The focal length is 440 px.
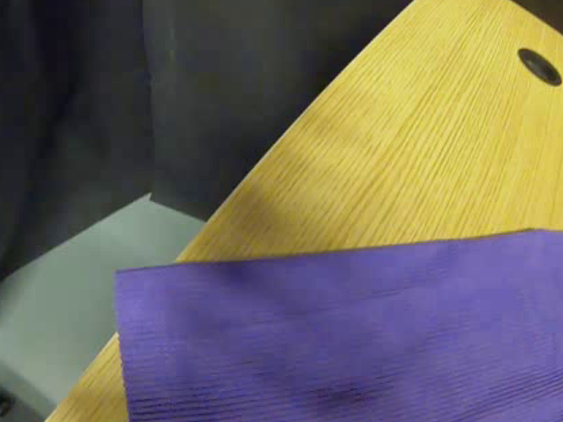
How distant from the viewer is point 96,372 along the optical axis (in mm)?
164

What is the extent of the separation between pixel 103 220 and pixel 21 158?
13.93 inches

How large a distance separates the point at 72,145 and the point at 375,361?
2.260ft

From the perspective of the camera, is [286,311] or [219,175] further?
[219,175]

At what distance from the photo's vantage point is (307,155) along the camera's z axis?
244mm

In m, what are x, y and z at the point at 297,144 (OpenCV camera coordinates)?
(0.010, -0.043, 0.246)

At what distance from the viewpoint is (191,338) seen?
180 mm

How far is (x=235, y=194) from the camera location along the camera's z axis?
0.22 meters

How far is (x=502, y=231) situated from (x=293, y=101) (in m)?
0.55

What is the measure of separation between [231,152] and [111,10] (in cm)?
39.0

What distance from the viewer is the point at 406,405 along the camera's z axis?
7.28 inches

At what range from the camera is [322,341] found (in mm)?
193

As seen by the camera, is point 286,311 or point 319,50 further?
point 319,50

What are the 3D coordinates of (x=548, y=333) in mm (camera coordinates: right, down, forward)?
(168, 78, 223)

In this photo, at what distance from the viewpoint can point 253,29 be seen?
62.3cm

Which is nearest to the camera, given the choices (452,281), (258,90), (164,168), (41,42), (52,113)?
(452,281)

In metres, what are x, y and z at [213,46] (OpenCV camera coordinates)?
(-0.102, -0.302, 0.647)

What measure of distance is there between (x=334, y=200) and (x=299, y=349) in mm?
92

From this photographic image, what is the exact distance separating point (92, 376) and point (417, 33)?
378 mm

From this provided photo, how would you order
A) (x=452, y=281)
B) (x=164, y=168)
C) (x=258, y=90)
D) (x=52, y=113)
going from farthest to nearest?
(x=164, y=168)
(x=258, y=90)
(x=52, y=113)
(x=452, y=281)

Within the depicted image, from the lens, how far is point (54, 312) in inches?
29.51

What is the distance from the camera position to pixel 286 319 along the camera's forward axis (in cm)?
19.5

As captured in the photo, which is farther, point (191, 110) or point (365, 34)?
point (191, 110)
